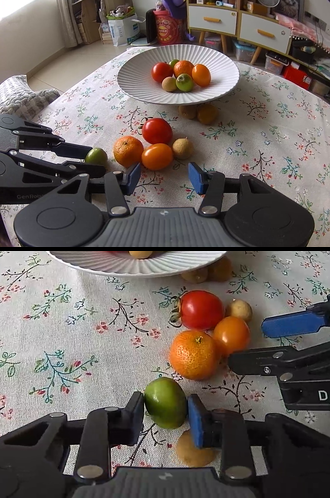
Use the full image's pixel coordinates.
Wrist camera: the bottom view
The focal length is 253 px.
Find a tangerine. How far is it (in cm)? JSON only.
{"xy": [195, 355], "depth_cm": 16.8}
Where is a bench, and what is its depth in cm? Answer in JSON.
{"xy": [4, 319], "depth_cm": 19.9}
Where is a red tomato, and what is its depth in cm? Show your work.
Pixel: (202, 309)
Endpoints: (179, 308), (224, 312)
Size in the image = sqrt((224 - 179)**2 + (312 - 308)**2) = 45 px
Physical size ~ 3.7 cm
Depth = focal length * physical size / size in the image = 253 * 3.7 / 45 = 20.8 cm
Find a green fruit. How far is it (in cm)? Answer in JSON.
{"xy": [166, 403], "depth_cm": 14.3}
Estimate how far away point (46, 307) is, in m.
0.212
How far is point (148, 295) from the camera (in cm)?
23.4
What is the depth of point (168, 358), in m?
0.195
